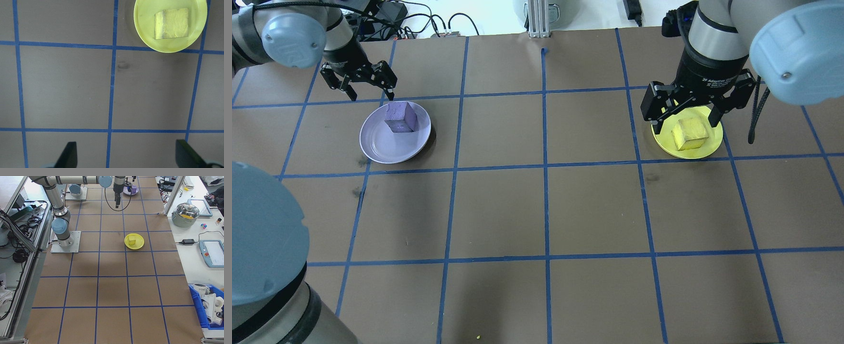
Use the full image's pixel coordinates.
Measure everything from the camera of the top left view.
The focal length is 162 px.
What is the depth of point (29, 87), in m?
0.43
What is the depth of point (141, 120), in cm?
47.5
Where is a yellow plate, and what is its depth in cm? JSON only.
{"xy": [145, 33], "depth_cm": 41.4}
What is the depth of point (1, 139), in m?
0.46
